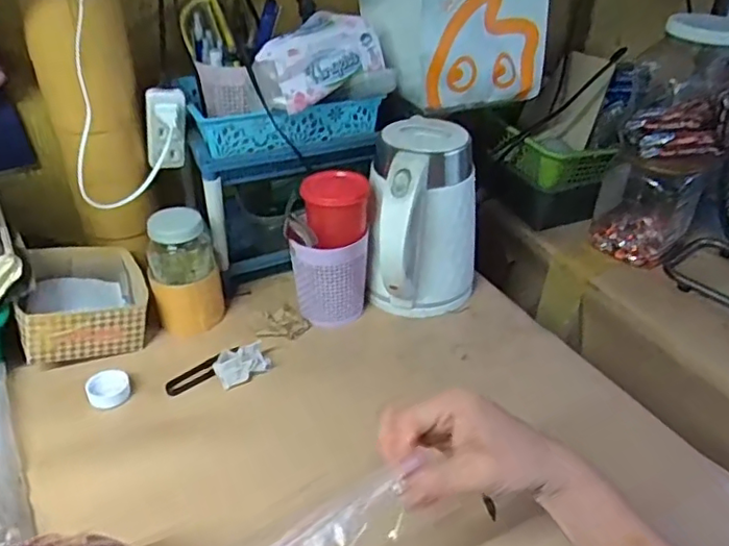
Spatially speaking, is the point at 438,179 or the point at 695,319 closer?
the point at 438,179

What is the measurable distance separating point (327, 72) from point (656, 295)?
21.55 inches

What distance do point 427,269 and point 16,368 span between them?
0.476 metres

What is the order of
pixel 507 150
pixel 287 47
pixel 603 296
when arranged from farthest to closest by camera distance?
pixel 507 150 > pixel 603 296 > pixel 287 47

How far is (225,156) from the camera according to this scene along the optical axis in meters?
0.732

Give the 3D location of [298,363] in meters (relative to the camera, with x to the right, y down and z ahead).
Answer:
(-0.077, 0.106, 0.717)

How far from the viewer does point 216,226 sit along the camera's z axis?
2.505 feet

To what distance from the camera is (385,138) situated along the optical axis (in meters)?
0.712

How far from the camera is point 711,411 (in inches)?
30.29

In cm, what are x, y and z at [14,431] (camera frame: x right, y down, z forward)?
(-34.2, 15.5, 59.9)

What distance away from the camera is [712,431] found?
781 mm

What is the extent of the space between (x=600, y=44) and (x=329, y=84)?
2.411 feet

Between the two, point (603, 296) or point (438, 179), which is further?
point (603, 296)

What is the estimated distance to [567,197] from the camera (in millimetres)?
920

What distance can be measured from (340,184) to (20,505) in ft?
1.448

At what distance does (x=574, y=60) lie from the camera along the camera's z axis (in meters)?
1.001

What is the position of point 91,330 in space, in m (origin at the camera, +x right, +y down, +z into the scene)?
(-0.301, 0.064, 0.676)

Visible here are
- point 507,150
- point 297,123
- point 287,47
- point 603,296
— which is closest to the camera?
point 287,47

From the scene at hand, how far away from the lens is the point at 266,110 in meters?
0.714

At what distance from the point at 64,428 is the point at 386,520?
341mm

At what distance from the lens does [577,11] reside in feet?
3.421

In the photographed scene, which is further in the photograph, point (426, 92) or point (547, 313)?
point (547, 313)

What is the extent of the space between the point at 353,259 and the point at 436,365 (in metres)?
0.158
